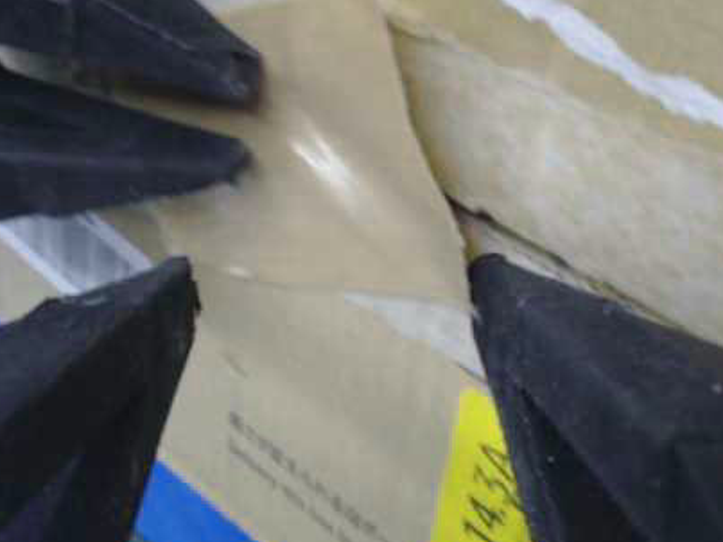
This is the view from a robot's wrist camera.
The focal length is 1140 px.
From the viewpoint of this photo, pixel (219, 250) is 192 mm away.
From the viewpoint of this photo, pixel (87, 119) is 181 mm away.
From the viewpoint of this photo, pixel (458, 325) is 172 mm away.
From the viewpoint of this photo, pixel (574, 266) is 152 mm away.
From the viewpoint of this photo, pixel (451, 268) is 161 mm away.
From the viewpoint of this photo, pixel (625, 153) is 142 mm away.
